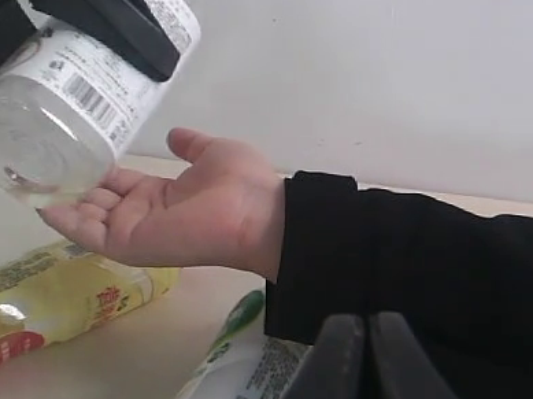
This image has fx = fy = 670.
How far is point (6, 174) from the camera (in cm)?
28.8
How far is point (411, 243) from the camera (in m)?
0.327
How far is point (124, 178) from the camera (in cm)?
37.4
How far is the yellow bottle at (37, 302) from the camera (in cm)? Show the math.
Real span ≈ 6.0 cm
Opposite edges: (17, 259), (56, 342)
Span in the image = √((56 - 17)² + (342 - 259)²) = 92 px
Depth = focal length × real span / span in the image = 670 × 6.0 / 92 = 43.7 cm
